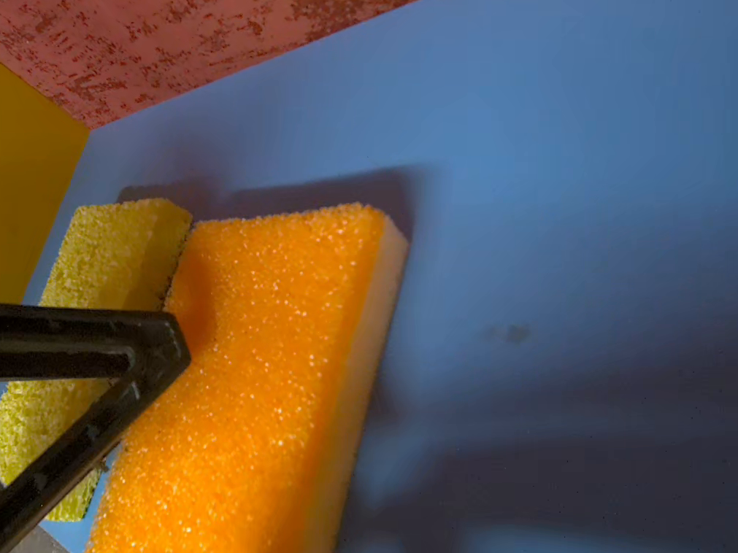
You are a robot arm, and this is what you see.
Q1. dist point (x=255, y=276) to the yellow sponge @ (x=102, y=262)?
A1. 0.099 m

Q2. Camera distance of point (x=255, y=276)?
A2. 0.134 m

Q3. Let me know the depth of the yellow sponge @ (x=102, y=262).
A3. 0.190 m

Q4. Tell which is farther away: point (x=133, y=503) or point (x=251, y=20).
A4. point (x=251, y=20)

